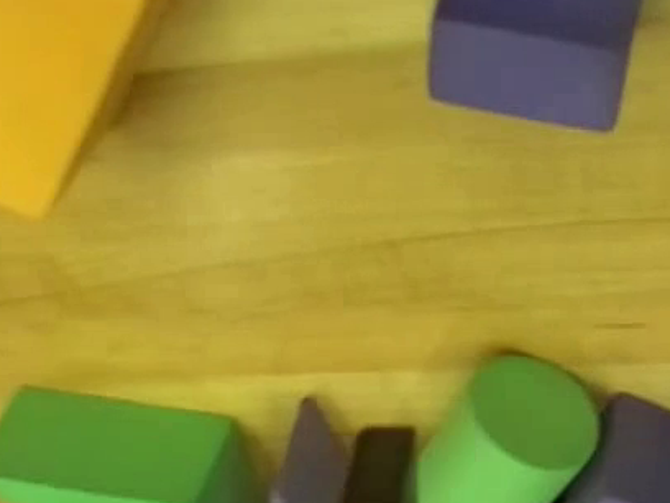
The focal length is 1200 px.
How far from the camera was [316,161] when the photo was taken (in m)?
0.310

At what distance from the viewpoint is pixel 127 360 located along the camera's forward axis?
0.385 metres

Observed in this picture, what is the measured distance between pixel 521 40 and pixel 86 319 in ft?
0.653

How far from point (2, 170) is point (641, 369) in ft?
0.557

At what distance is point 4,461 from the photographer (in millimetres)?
392

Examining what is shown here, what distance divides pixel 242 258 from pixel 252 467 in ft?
0.303

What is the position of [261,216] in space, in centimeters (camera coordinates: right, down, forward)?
(-1.8, -0.9, 32.8)

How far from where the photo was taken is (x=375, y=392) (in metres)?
0.363

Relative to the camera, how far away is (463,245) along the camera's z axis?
315mm

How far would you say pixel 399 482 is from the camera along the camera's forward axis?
13.6cm

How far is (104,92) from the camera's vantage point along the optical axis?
0.263m

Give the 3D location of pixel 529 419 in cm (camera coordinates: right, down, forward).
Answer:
(5.2, 4.5, 31.8)

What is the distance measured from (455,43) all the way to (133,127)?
11.9 cm

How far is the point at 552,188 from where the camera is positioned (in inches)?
11.55

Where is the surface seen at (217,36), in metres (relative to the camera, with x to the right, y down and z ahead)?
(-0.026, -0.049, 0.293)

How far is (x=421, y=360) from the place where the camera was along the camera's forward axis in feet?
1.145

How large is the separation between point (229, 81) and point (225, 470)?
13.8cm

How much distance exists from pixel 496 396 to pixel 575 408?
23 millimetres
